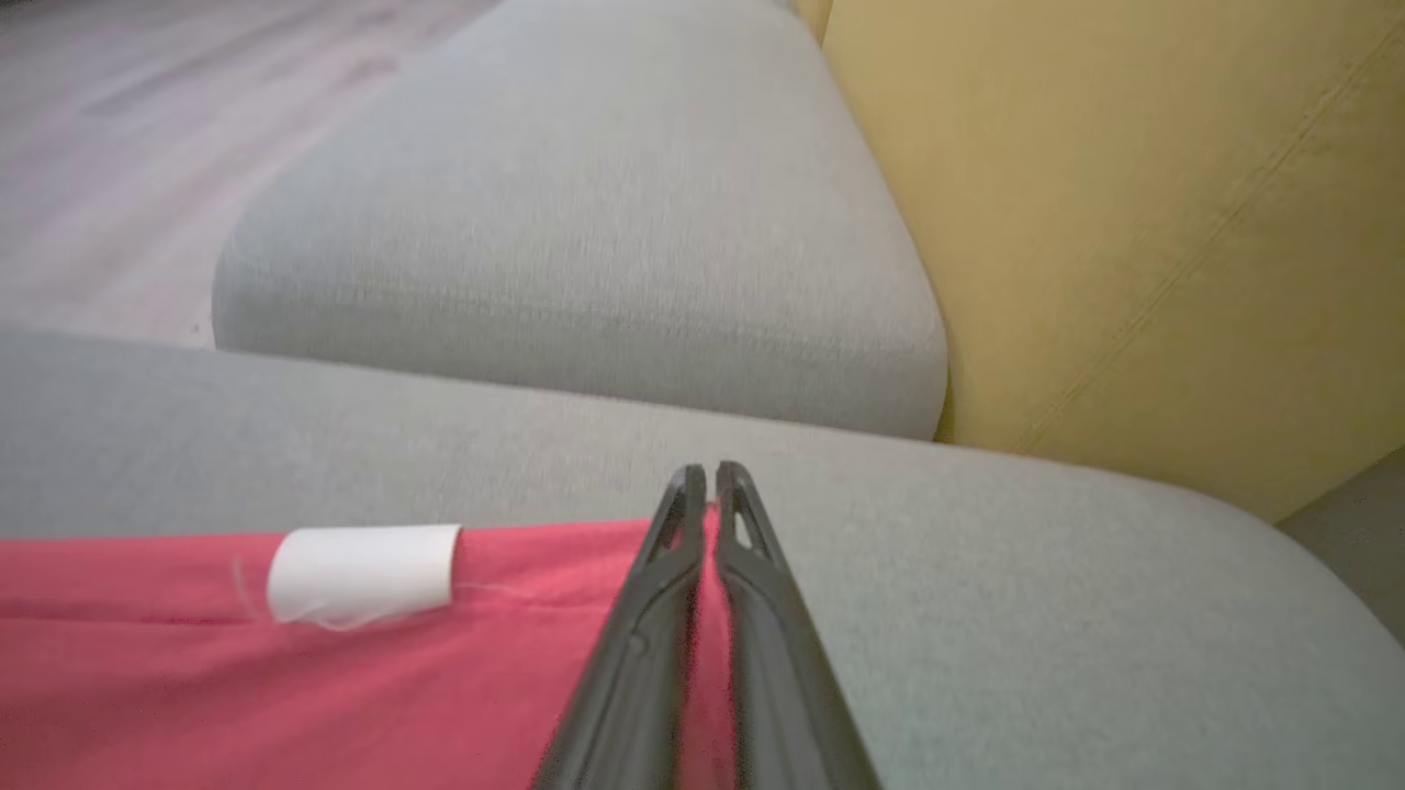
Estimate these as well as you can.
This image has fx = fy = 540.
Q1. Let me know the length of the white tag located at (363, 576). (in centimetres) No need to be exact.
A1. 5

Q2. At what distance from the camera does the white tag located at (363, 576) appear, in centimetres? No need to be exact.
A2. 16

